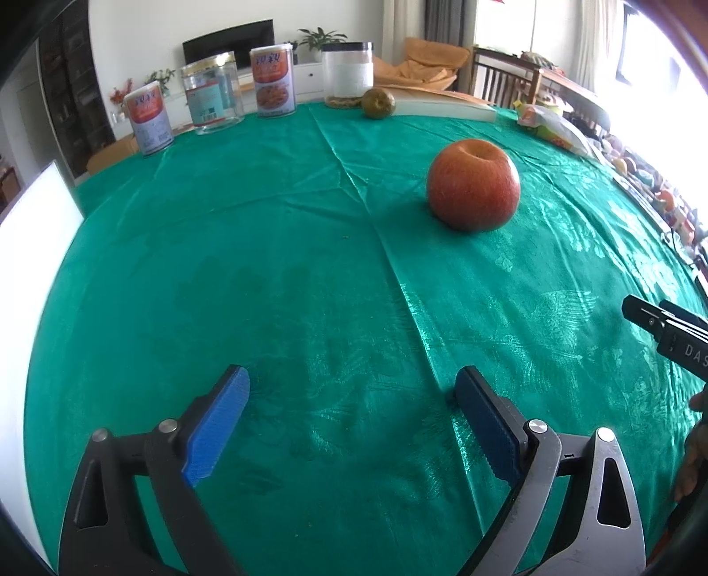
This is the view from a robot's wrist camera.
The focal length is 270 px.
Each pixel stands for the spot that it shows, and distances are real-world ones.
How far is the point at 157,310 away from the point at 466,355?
about 17.7 cm
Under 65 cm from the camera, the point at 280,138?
yes
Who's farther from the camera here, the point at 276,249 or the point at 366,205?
the point at 366,205
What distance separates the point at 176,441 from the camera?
about 6.1 cm
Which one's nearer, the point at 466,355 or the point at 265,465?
the point at 265,465
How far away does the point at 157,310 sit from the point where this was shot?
about 13.8 cm
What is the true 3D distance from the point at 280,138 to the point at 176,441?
about 32.2 cm
